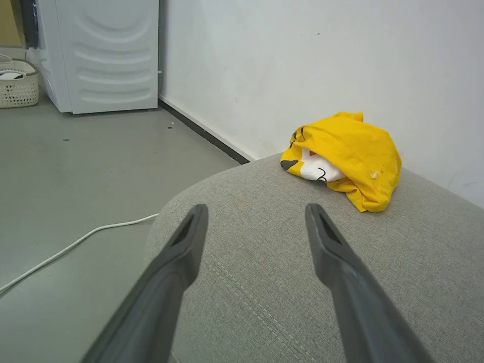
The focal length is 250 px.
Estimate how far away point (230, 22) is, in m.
0.99
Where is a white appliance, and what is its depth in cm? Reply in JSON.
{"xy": [100, 51], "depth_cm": 115.4}
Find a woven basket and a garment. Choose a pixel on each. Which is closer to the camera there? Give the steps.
Woven basket: at (5, 83), depth ~ 114.0 cm
Garment: at (348, 150), depth ~ 36.7 cm
Comparison: 36.7 < 114.0
Answer: garment
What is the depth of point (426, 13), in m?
0.57
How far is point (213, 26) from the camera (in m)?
1.06
